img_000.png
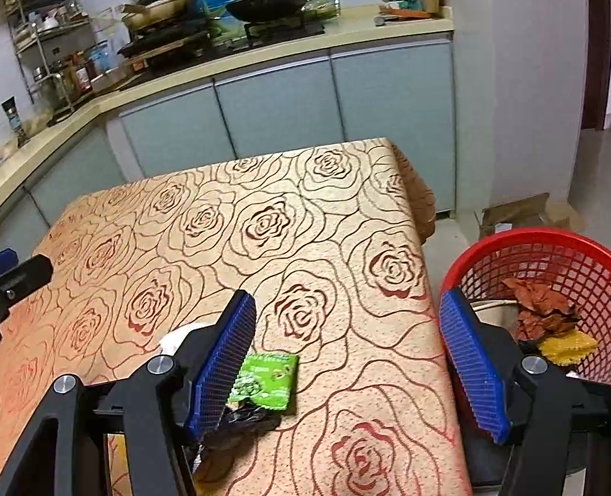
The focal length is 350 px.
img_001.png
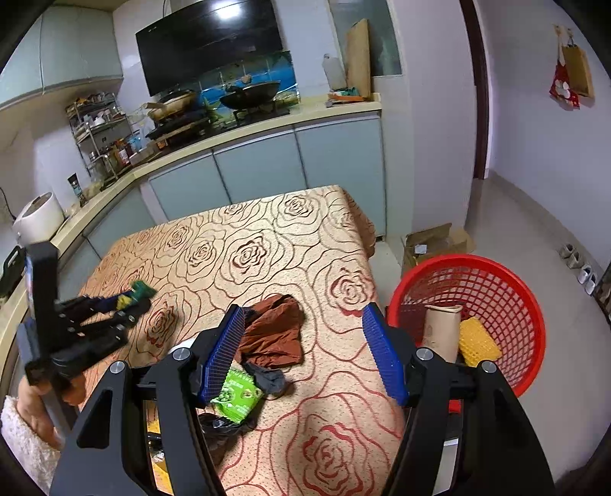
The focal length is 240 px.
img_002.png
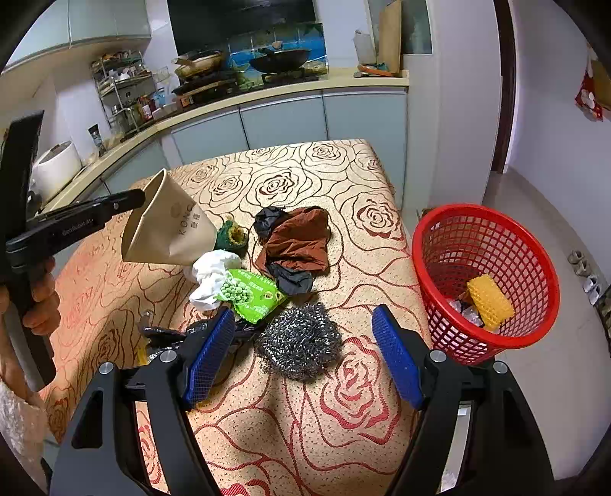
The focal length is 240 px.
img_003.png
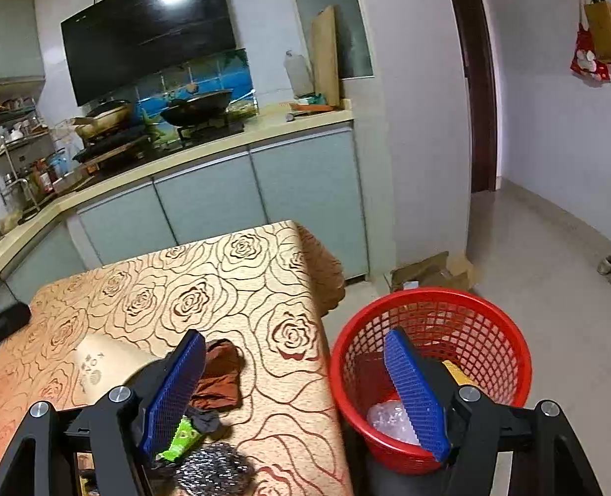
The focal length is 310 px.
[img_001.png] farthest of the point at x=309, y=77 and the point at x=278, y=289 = The point at x=309, y=77
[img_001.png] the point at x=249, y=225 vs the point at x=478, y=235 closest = The point at x=249, y=225
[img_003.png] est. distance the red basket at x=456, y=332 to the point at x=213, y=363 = 289 millimeters
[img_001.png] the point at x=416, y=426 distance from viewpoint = 44 millimeters
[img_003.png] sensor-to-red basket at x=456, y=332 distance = 343 millimeters
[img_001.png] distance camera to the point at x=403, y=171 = 858 millimeters
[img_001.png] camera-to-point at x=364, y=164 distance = 1007 millimeters
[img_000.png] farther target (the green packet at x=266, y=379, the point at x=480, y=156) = The point at x=480, y=156
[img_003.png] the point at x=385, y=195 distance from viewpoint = 973 millimeters
